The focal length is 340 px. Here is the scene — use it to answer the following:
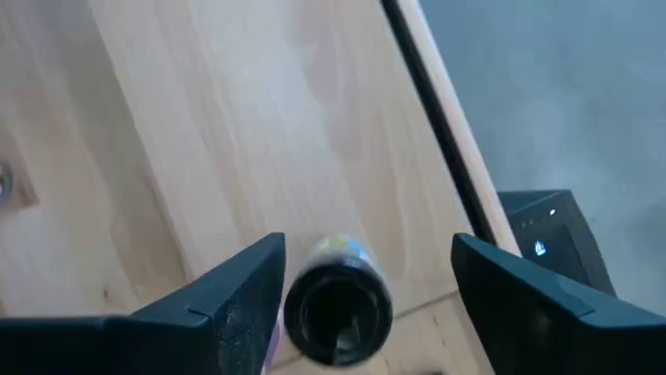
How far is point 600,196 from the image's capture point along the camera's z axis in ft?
3.566

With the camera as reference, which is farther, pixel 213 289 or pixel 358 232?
pixel 358 232

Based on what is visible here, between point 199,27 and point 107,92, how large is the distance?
0.108 m

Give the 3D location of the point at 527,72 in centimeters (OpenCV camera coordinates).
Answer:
(61.9, -38.4, 110.2)

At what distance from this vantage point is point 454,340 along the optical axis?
11.15 inches

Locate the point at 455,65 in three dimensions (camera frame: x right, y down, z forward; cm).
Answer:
(37.9, -40.5, 109.9)

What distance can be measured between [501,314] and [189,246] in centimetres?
21.5

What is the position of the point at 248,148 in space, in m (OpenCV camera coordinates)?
(-0.065, -0.029, 0.241)

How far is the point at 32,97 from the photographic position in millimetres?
281

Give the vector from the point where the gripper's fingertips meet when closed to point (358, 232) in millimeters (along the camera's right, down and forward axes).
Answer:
(3, 13, 131)

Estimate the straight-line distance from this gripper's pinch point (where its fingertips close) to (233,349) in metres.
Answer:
0.054

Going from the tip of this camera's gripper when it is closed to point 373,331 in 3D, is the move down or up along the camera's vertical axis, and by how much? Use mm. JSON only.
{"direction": "down", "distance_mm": 39}

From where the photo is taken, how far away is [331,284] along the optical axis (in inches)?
5.37

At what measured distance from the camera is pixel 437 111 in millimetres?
267

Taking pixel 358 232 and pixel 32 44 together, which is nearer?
pixel 358 232

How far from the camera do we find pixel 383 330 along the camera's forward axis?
0.136 meters

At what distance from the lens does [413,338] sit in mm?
283

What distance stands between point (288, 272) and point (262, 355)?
154 millimetres

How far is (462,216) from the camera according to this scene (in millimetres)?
243

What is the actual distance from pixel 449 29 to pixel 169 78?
1.085m

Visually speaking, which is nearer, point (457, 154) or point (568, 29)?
point (457, 154)

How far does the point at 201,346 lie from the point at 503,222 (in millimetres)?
270

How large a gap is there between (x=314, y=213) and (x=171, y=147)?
0.371 ft

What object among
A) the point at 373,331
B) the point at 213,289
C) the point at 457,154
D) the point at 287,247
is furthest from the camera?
the point at 457,154

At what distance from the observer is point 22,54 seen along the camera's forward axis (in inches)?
11.10

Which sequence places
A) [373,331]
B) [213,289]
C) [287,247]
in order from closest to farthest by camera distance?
[213,289], [373,331], [287,247]

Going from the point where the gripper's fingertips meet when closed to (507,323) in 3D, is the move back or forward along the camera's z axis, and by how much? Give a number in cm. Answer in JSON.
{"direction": "back", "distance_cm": 3.2}
